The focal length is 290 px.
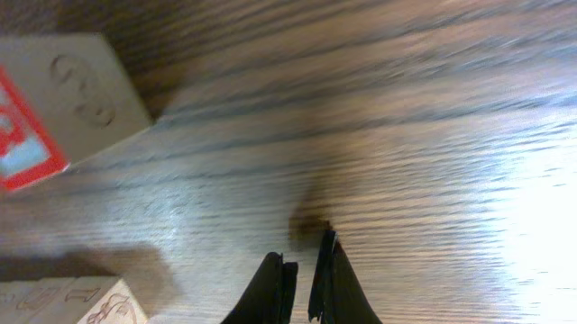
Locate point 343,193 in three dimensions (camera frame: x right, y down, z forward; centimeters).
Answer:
(1.7, 0.9, 8.6)

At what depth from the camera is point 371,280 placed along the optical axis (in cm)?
9.7

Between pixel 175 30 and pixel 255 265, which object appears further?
pixel 255 265

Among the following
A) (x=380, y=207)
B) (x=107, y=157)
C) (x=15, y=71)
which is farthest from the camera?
(x=107, y=157)

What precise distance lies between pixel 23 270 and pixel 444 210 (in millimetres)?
210

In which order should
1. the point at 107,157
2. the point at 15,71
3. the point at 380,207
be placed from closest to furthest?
1. the point at 15,71
2. the point at 380,207
3. the point at 107,157

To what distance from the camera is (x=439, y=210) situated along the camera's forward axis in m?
0.08

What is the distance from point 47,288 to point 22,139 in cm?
12.0

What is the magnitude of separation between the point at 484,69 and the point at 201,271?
0.12 m

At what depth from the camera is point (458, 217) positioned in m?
0.08

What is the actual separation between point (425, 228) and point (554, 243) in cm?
3.1

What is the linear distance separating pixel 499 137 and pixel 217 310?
0.12 metres

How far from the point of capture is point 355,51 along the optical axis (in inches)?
2.72

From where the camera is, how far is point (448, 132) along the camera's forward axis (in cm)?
7.1

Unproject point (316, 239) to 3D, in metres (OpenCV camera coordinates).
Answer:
(0.010, 0.026, 0.096)

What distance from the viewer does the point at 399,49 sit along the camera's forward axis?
0.07 m

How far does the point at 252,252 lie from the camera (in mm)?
107

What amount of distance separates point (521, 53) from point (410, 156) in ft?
0.10

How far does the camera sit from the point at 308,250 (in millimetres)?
99

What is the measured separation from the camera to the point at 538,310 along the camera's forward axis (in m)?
0.09

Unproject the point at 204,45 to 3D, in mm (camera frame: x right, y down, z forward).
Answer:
(-22, -31, 78)

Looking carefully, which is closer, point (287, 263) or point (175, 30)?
point (175, 30)
